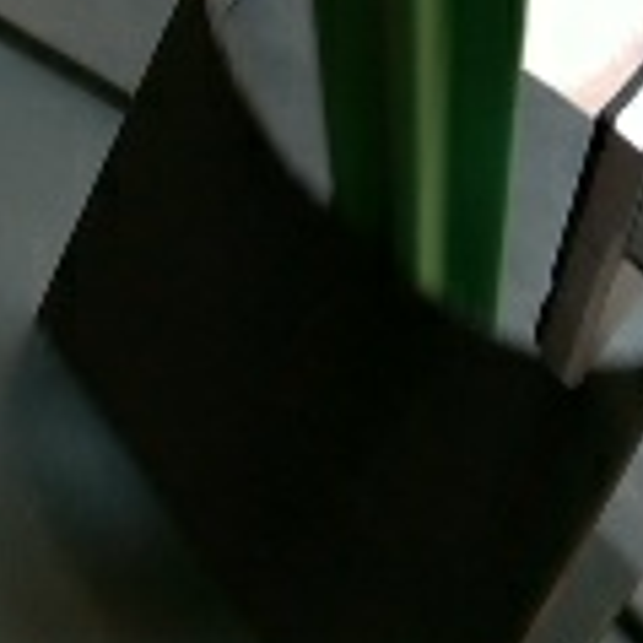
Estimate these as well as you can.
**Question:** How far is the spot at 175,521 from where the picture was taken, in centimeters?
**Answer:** approximately 17 centimeters

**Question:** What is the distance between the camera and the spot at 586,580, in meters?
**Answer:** approximately 0.22 meters

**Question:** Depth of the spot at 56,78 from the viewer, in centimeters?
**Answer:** approximately 42 centimeters

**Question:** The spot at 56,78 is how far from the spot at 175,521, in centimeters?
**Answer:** approximately 29 centimeters

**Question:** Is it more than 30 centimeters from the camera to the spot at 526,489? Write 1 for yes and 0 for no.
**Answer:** 0

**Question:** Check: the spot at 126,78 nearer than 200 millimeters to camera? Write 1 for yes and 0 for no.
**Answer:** 0

